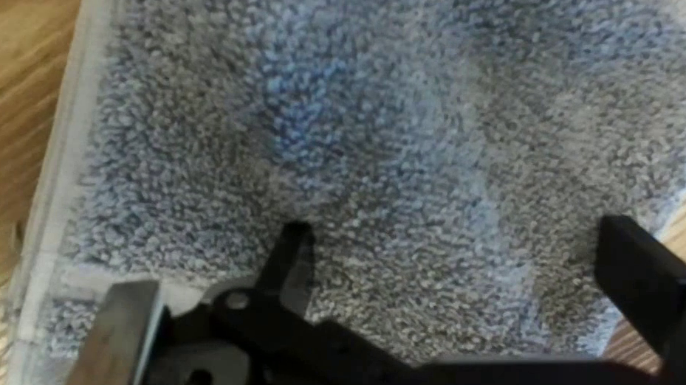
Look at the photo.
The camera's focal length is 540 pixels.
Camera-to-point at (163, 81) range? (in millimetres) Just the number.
139
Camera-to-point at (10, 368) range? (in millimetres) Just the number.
160
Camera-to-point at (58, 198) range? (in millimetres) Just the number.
147
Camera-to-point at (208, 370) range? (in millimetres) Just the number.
113
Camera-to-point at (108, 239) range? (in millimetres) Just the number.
153
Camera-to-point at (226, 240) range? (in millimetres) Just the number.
157
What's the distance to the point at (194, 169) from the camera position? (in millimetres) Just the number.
149
